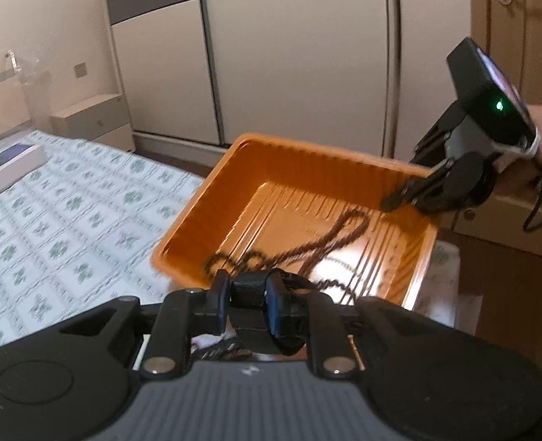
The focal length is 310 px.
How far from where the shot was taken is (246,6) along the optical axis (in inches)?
43.37

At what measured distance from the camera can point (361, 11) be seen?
89.4 cm

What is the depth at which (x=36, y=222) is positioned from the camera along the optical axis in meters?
0.486

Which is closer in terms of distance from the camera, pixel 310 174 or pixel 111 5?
pixel 310 174

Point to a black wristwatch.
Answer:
(248, 286)

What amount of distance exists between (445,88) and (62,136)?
1.918 meters

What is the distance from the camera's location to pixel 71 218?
48.8 cm

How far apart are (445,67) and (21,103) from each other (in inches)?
82.28

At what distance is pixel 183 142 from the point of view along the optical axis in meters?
1.754

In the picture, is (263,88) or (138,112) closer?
(263,88)

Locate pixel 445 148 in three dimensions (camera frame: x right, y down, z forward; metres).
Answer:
(0.170, -0.067, 0.258)

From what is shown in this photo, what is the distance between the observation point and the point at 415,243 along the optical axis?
0.945ft

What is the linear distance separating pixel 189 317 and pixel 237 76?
4.765ft

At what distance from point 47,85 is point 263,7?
1400mm

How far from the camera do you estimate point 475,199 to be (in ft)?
0.648

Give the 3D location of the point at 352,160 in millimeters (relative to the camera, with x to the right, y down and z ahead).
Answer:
(91, -66, 329)

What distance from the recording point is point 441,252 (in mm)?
356

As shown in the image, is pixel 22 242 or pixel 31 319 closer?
pixel 31 319
